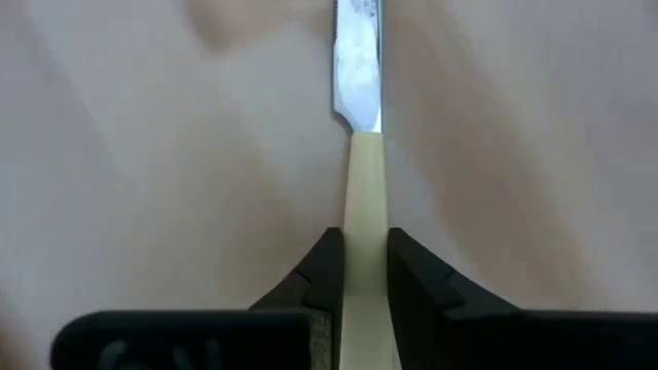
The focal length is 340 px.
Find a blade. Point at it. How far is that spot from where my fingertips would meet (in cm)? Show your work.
Where the fingertips would meet: pixel (368, 242), depth: about 10.9 cm
Blade: pixel (358, 51), depth: about 10.8 cm
Forward = object depth - fingertip depth = 10.8 - 10.9 = -0.1 cm
Right of the fingertips: about -0.3 cm
Down from the fingertips: about -6.2 cm
Total distance = sqrt(forward^2 + right^2 + down^2) = sqrt((-0.1)^2 + (-0.3)^2 + (-6.2)^2) = 6.2 cm
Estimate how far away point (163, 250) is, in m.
0.103
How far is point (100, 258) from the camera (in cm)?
10.1
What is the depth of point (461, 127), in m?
0.115
